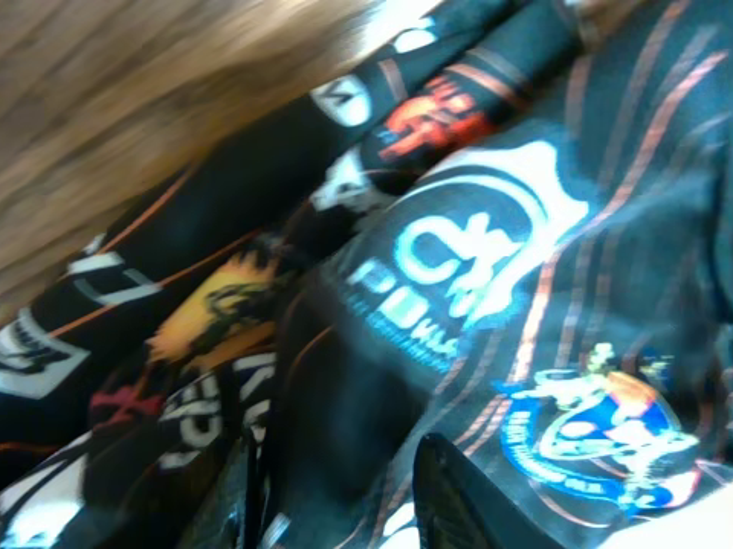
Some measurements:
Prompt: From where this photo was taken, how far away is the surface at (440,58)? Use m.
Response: 0.094 metres

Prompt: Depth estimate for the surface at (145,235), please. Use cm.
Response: 9.7 centimetres

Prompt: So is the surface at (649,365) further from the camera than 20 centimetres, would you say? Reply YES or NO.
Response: NO

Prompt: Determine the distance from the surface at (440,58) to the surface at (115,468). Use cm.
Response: 10.4 centimetres

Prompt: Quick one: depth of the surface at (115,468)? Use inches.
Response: 3.9 inches

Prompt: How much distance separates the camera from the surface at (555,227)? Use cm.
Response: 9.6 centimetres

